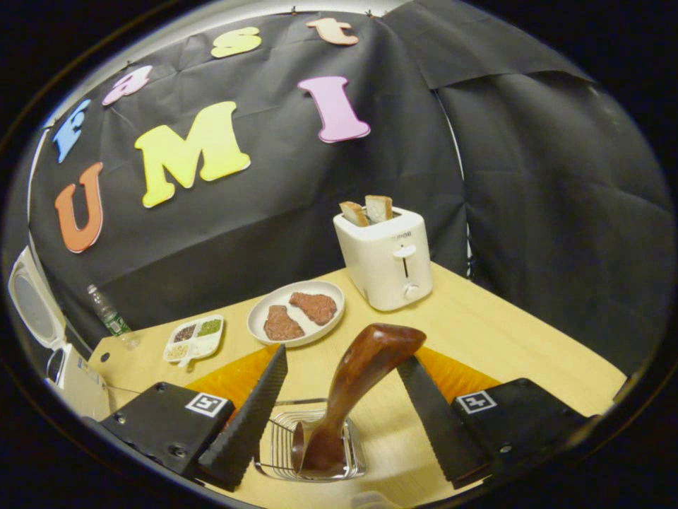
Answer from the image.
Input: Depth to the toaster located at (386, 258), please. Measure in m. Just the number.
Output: 0.323
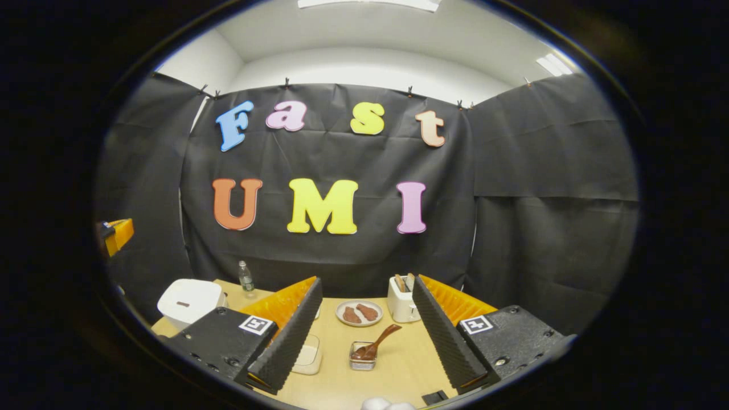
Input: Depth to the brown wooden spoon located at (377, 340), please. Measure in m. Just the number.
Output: 0.375
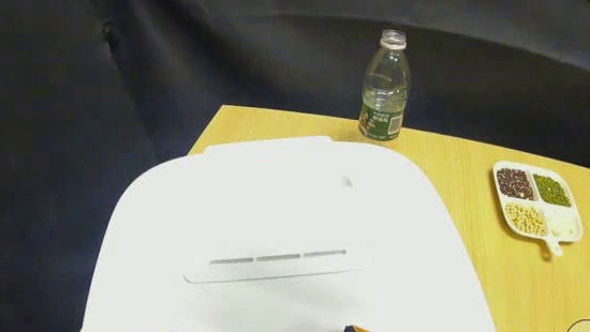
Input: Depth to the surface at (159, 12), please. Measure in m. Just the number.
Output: 0.514
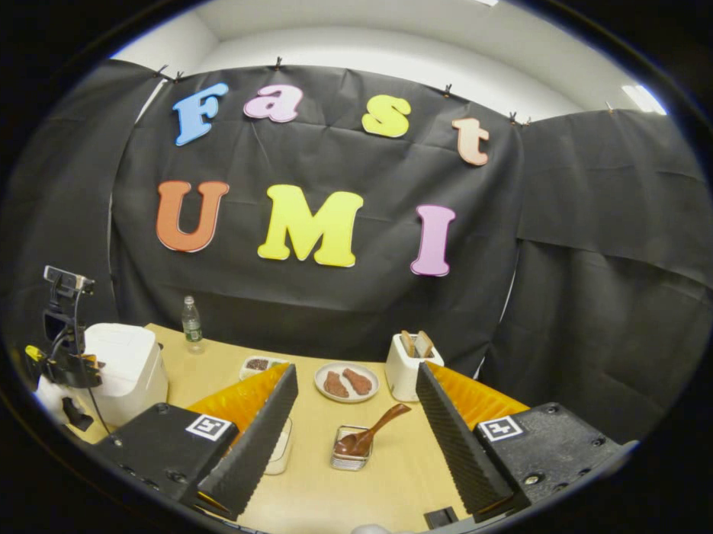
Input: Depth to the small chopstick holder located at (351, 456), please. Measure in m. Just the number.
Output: 0.334
